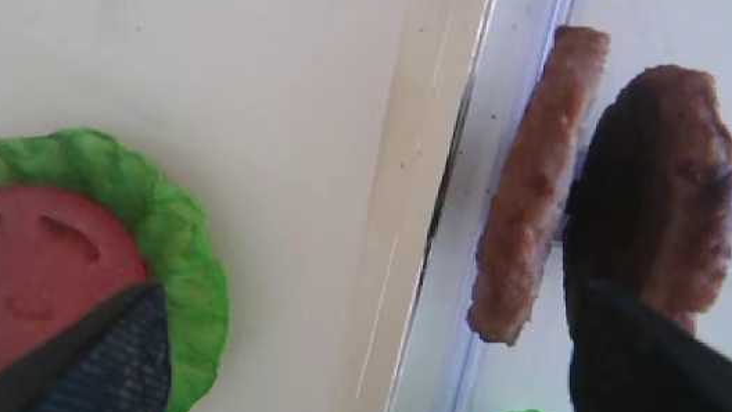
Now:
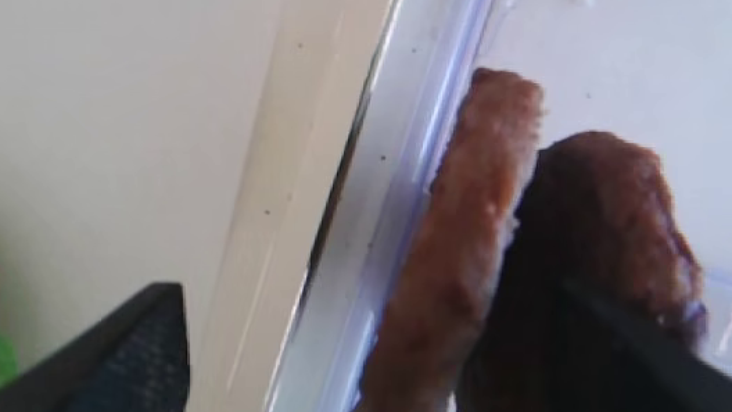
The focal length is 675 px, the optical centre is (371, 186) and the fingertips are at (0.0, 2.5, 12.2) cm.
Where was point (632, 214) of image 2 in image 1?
[682, 110]
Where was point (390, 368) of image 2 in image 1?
[496, 239]
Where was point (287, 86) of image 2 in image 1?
[413, 60]
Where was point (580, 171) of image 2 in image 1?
[647, 93]
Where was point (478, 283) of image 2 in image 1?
[557, 172]
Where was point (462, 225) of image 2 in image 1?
[543, 134]
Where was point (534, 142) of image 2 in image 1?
[600, 73]
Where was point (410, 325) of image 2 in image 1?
[509, 206]
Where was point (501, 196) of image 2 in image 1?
[572, 110]
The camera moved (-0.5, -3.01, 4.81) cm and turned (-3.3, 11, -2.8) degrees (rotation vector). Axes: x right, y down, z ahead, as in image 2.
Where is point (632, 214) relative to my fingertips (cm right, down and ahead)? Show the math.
In image 1: (682, 110)
Lens distortion: small
With the camera's turn undone = (682, 110) rotated by (3.3, -11, 2.8) degrees = (542, 88)
Disparity in y = 88 - 214 = -126 px
Pixels from centre = 88 - 186 = -98 px
Depth = (focal length · move down - pixels from centre · move ahead) / disparity = (675 · (-3.01) - (-98) · 4.81) / (-126) = (-2031.75 - (-471.38)) / (-126) = -1560.37 / (-126) = 12.4 cm
Right of the camera = (x - centre x) · depth / focal length = (632 - 371) · 12.4 / 675 = 4.8 cm
Down from the camera = (y - centre y) · depth / focal length = (214 - 186) · 12.4 / 675 = 0.5 cm
Offset = (right, down, depth) - fingertips = (4.8, 0.5, 12.4) - (0.0, 2.5, 12.2) = (4.8, -2.0, 0.2) cm
Would closing now pinch that exact spot? no
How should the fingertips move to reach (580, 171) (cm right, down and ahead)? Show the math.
In image 1: (647, 93)
Lens distortion: small
With the camera's turn undone = (647, 93) rotated by (3.3, -11, 2.8) degrees = (512, 69)
Disparity in y = 69 - 171 = -102 px
Pixels from centre = 69 - 186 = -117 px
Depth = (focal length · move down - pixels from centre · move ahead) / disparity = (675 · (-3.01) - (-117) · 4.81) / (-102) = (-2031.75 - (-562.77)) / (-102) = -1468.98 / (-102) = 14.4 cm
Right of the camera = (x - centre x) · depth / focal length = (580 - 371) · 14.4 / 675 = 4.5 cm
Down from the camera = (y - centre y) · depth / focal length = (171 - 186) · 14.4 / 675 = -0.3 cm
Offset = (right, down, depth) - fingertips = (4.5, -0.3, 14.4) - (0.0, 2.5, 12.2) = (4.5, -2.8, 2.2) cm
Would closing now pinch that exact spot? no
